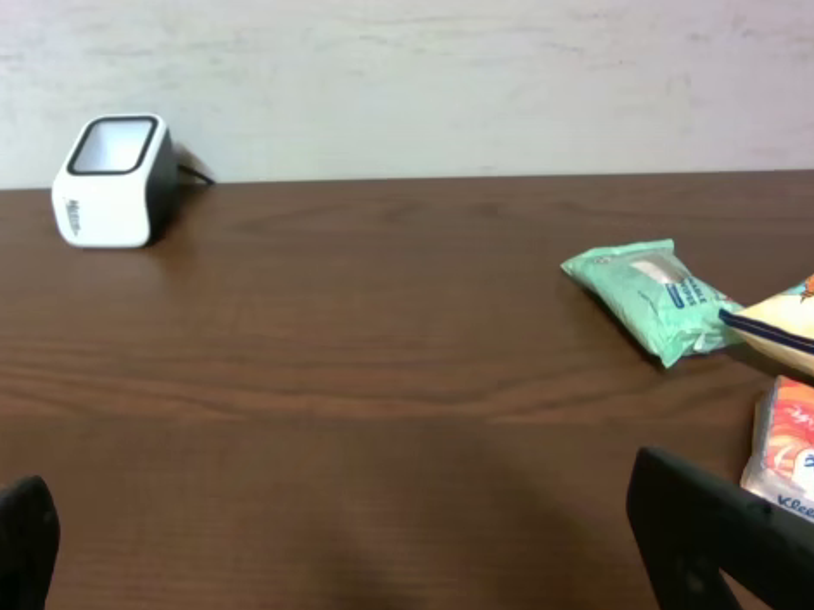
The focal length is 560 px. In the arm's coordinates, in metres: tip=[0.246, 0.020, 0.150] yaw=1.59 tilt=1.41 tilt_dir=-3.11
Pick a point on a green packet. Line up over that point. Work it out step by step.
Green packet: pixel (664, 303)
Spot straight below the gripper: below the picture
Error right in the picture ≈ 0.203 m
Error up in the picture ≈ 0.233 m
Picture right, in the arm's axes = (cos(yaw), sin(yaw)) = (cos(1.59), sin(1.59)) = (-0.019, 1.000)
Picture up, in the arm's axes = (-sin(yaw), cos(yaw)) = (-1.000, -0.019)
Move = error right × picture right + error up × picture up = 0.203 × (-0.019, 1.000) + 0.233 × (-1.000, -0.019) = (-0.237, 0.199) m
Target = tip + move = (0.246, 0.020) + (-0.237, 0.199) = (0.009, 0.219) m
Length of the move = √((-0.237)² + 0.199²) = 0.309 m
Lined up already (within 0.02 m)? 0.309 ≥ 0.02, so no
